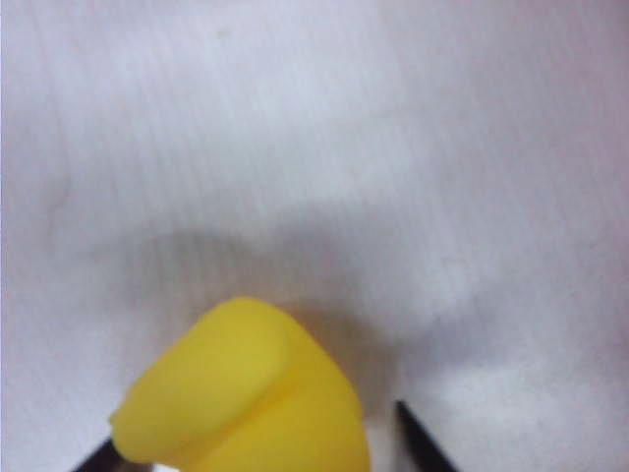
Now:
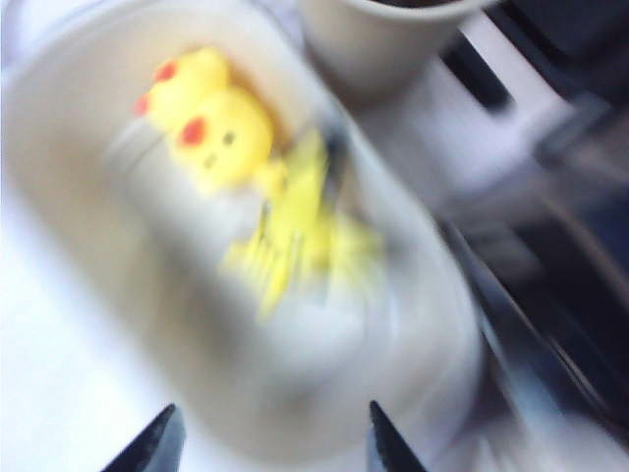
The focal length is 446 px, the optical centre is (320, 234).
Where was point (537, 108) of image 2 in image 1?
out of view
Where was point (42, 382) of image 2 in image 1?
out of view
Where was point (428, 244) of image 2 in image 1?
out of view
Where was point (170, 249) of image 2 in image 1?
out of view
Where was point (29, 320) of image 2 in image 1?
out of view
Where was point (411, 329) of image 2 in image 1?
out of view
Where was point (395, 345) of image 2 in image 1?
out of view
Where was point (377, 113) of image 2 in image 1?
out of view
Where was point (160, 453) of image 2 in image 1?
on the gripper
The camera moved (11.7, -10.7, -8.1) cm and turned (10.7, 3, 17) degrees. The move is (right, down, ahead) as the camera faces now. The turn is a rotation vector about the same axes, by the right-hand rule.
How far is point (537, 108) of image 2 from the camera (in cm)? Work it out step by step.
In image 1: out of view, so can't triangulate
Depth by eye ≈ 20.5 cm
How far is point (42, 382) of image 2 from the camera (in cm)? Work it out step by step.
In image 1: out of view, so can't triangulate
Depth by eye ≈ 19.3 cm
